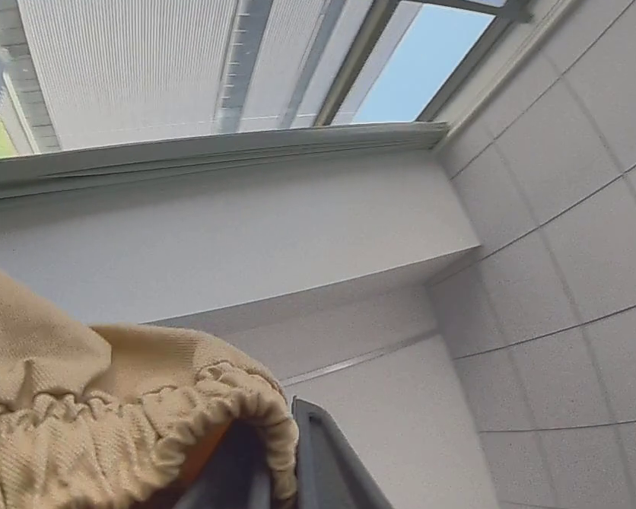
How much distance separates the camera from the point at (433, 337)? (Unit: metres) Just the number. 3.10
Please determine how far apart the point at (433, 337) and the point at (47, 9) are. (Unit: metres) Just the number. 3.17
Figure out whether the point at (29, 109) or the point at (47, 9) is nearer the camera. point at (47, 9)
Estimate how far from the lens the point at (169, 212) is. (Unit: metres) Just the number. 1.93
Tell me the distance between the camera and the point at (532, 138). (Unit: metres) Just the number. 2.13
